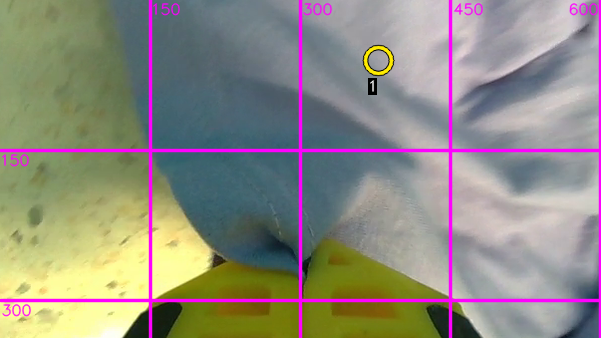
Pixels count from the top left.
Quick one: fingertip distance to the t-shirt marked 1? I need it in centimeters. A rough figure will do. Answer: 8cm.
